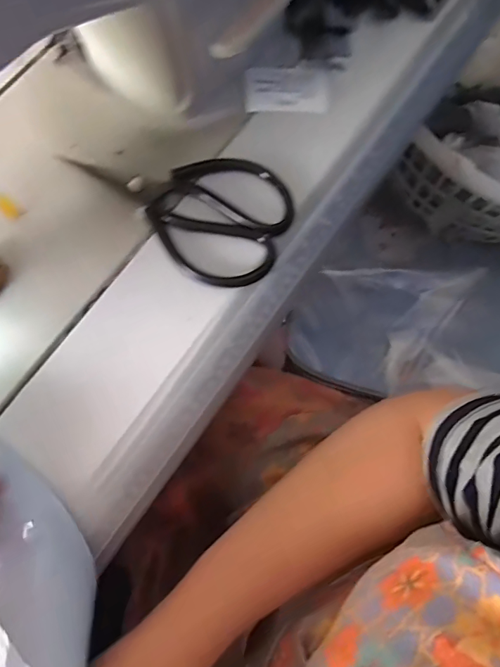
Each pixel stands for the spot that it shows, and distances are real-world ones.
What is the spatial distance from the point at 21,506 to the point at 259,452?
236mm

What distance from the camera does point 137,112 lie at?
0.35 meters

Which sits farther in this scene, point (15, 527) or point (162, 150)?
point (162, 150)

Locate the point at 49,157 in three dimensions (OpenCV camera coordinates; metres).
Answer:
(-0.155, -0.136, 0.329)

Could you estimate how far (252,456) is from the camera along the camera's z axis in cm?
44.5

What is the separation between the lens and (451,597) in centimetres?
18.4

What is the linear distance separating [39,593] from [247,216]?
27.7 centimetres

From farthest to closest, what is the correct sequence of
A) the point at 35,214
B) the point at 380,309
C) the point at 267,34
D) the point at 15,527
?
1. the point at 380,309
2. the point at 267,34
3. the point at 35,214
4. the point at 15,527

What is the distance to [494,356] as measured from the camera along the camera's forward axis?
2.247ft

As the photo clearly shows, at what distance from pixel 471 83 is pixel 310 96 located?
327 mm

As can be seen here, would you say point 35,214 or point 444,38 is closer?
point 35,214

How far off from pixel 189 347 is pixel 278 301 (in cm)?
7.9

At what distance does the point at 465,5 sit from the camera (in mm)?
381

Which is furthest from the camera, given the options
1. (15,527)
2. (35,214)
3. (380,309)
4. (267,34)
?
(380,309)

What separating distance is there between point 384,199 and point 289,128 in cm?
49.4

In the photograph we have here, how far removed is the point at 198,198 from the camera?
329 mm

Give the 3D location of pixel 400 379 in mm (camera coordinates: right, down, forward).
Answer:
(254, 78, 710)

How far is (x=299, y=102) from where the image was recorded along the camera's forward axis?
0.36 meters

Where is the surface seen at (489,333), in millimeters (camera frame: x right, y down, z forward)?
(402, -1, 706)

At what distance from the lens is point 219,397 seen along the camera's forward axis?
0.32m

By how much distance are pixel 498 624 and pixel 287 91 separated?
37.8 cm

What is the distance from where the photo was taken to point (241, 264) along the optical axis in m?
0.32

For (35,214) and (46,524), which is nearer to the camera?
(46,524)
